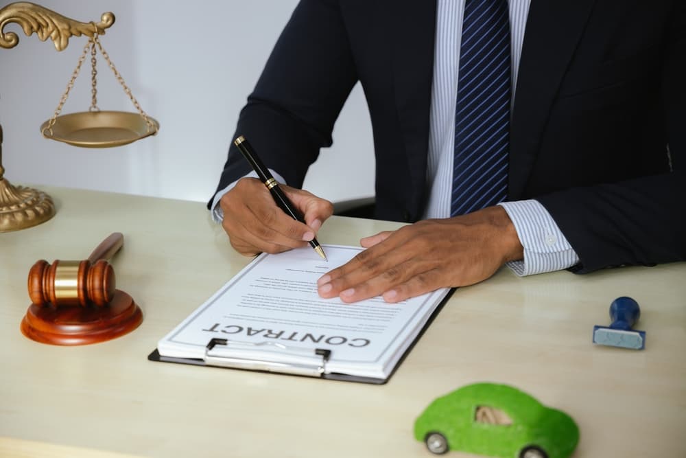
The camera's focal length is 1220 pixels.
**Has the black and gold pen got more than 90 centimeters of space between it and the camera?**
Yes

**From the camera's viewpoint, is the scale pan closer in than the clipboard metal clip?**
No

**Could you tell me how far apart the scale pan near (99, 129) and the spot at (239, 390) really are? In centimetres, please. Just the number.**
52

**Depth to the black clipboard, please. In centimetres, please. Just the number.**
96

